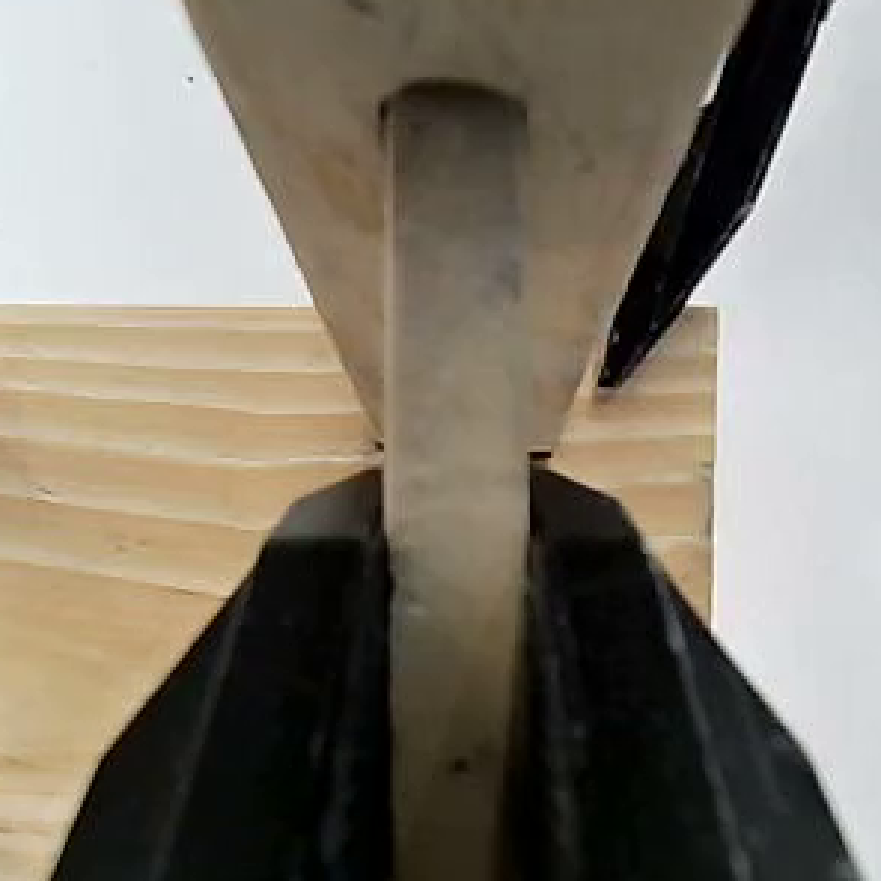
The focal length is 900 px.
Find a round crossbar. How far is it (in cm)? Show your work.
Position in the image: (459, 814)
Edges: (391, 569), (525, 568)
Size in the image = sqrt((525 - 391)^2 + (569 - 568)^2) = 134 px
Real size ≈ 1.1 cm
Depth = focal length * real size / size in the image = 900 * 1.1 / 134 = 7.4 cm
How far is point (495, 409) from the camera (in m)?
0.075
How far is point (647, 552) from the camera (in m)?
0.071
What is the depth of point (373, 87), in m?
0.074
